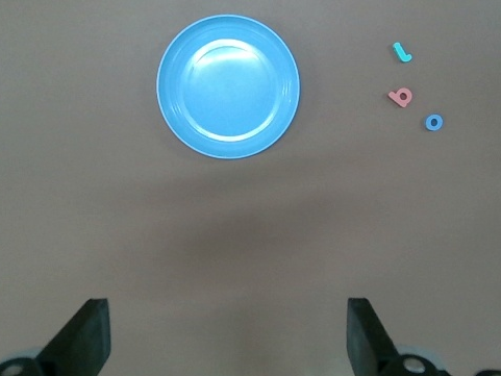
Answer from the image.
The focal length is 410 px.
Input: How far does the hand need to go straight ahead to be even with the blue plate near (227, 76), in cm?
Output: 42.4 cm
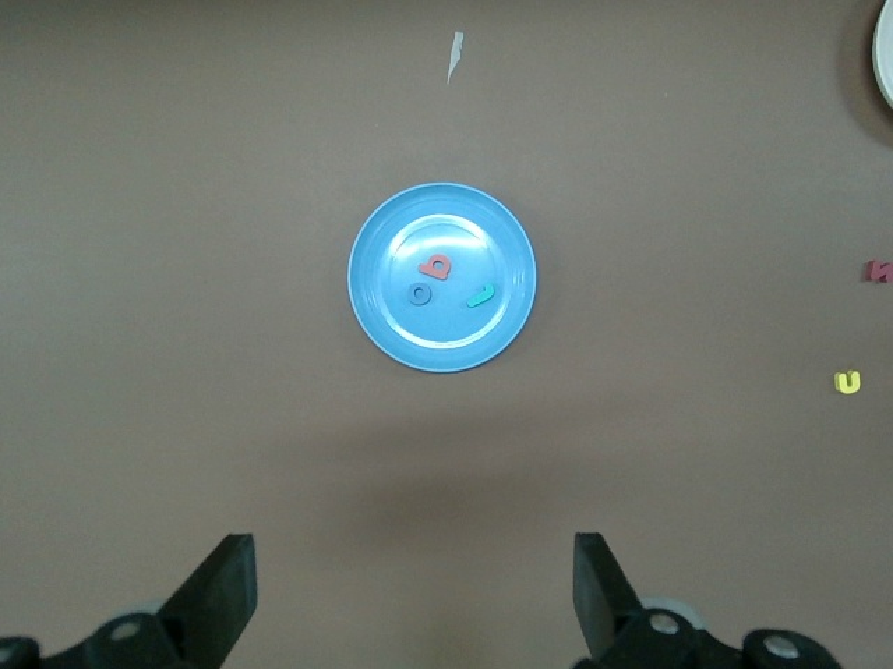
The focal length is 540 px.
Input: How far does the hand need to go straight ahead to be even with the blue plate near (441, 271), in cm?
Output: 43.2 cm
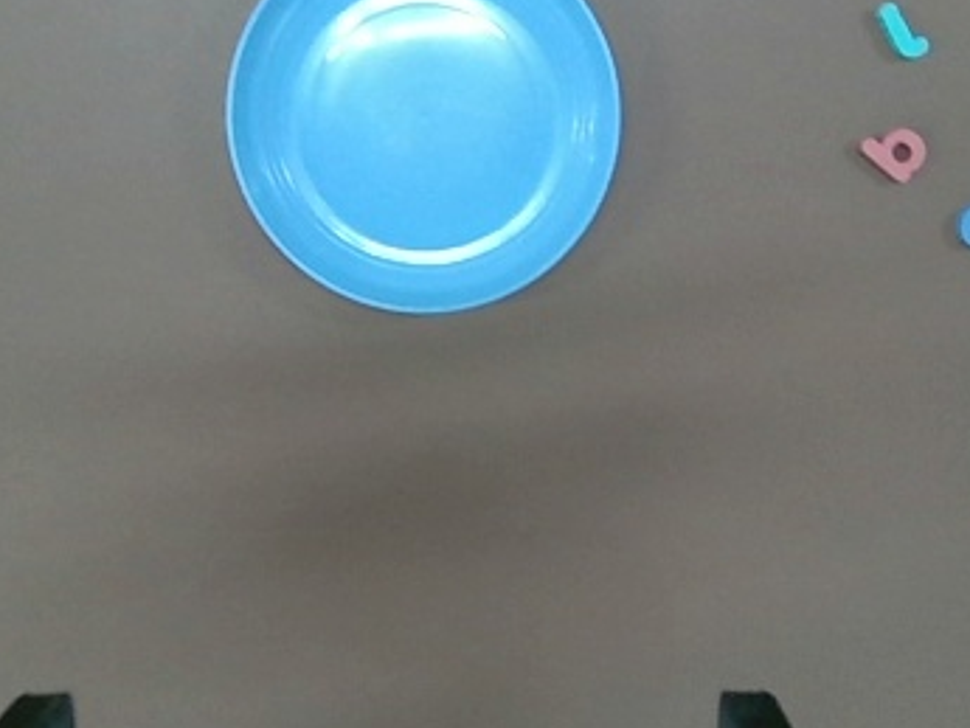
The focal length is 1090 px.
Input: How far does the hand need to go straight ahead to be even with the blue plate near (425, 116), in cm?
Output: 41.5 cm
